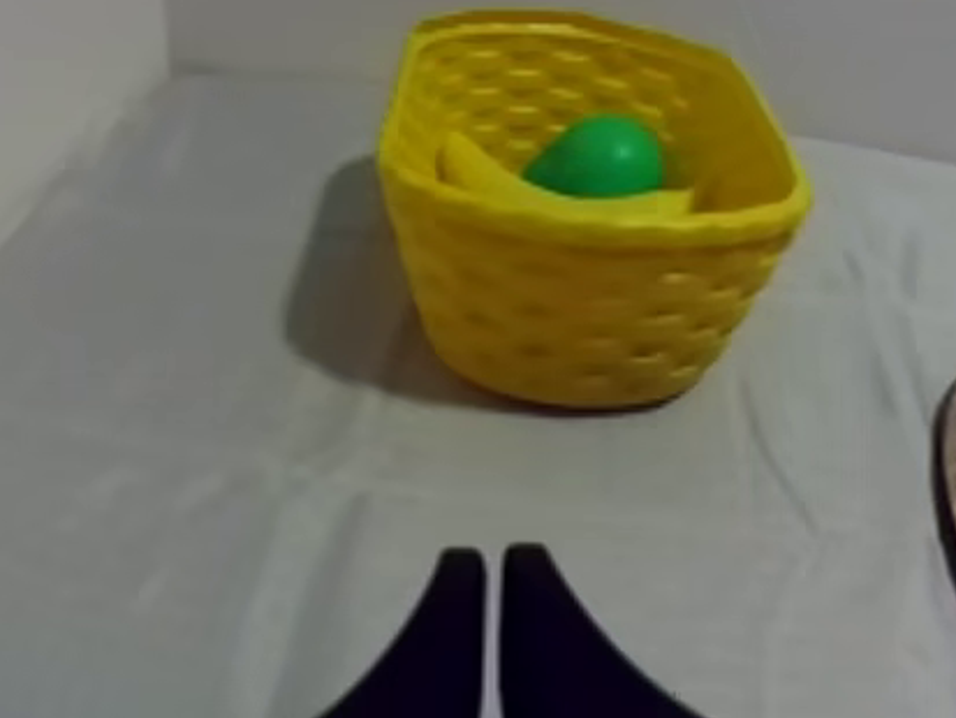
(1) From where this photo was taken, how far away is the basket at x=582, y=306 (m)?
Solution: Depth: 0.371 m.
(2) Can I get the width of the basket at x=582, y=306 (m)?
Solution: roughly 0.175 m
